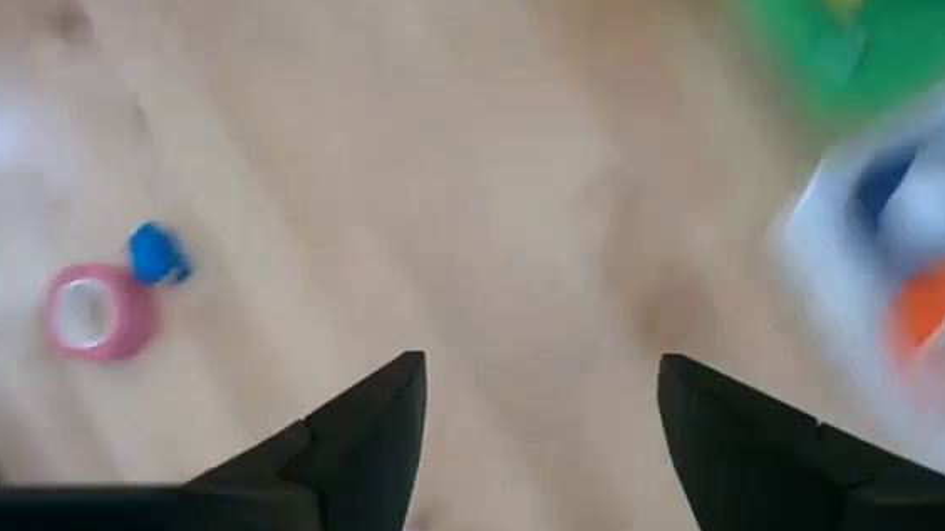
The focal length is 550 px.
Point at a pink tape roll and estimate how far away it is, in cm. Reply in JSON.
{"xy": [99, 314], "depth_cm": 33.5}
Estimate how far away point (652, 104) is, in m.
0.288
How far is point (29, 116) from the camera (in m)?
0.372
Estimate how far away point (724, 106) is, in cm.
28.0
